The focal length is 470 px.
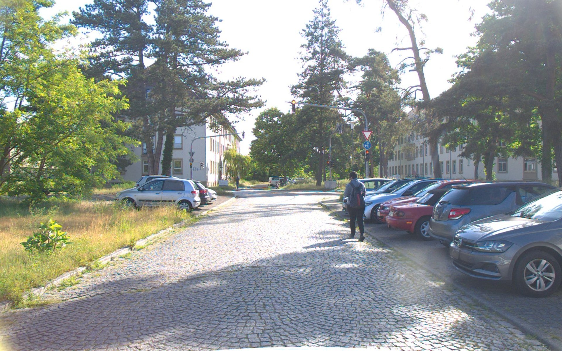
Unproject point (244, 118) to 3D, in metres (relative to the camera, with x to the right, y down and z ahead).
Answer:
(-3.59, -4.51, 41.00)

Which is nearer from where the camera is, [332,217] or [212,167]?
[332,217]

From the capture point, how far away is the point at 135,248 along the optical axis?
36.0 ft

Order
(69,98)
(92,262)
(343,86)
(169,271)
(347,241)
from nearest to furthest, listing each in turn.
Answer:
(169,271) < (92,262) < (347,241) < (69,98) < (343,86)

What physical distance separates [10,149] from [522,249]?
818 inches

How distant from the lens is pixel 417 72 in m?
37.1

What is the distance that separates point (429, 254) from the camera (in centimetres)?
980

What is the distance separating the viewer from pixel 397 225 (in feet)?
40.3

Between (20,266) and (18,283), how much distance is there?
99cm

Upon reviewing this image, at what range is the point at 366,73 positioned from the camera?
2392 inches

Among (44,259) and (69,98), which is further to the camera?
(69,98)

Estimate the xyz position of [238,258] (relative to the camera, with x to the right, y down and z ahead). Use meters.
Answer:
(-0.92, 1.57, 9.08)

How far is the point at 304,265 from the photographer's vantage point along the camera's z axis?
331 inches

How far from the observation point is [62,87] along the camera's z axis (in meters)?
19.9

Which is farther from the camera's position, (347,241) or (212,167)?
(212,167)

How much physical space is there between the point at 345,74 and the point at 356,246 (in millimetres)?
54129

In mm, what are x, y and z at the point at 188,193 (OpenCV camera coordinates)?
(-4329, 874, 20949)

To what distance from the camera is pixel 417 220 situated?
1193 centimetres

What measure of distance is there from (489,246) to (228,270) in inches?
160

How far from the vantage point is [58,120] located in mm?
18795

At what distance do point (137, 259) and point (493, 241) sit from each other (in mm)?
6515

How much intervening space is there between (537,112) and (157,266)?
757 inches

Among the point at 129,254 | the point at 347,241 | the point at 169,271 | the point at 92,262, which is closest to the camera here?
the point at 169,271
